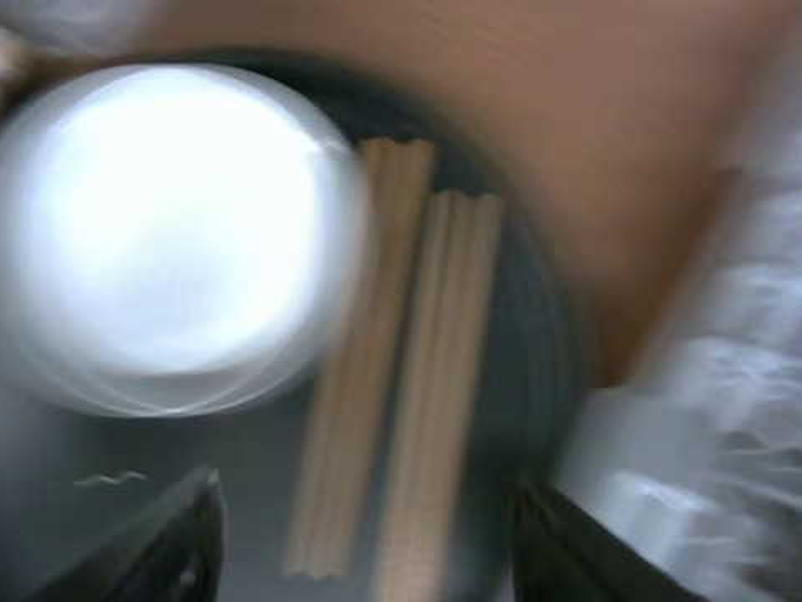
* **TCP advance needed to reach the plate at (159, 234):** 22 cm.
* **the plate horizontal side vs hand:** Left.
* **the chopsticks L/R of the fingertips:** Right.
* **the chopsticks distance along gripper axis:** 19 cm.
